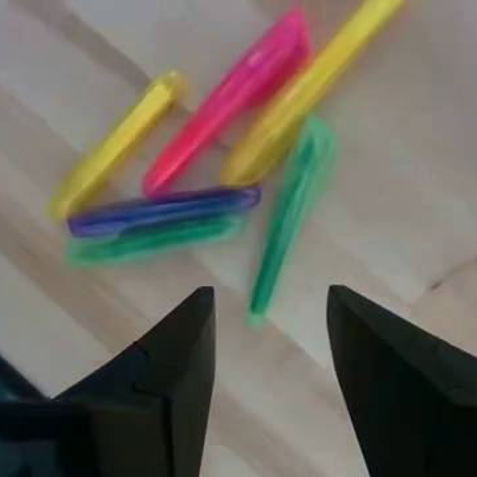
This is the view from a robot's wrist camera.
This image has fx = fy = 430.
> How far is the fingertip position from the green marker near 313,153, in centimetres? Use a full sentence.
The straight-line distance between the gripper tips and the green marker near 313,153 is 6.6 cm.
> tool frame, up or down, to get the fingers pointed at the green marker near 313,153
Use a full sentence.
To aim directly at the green marker near 313,153, the end effector must shift, in its own frame, up.
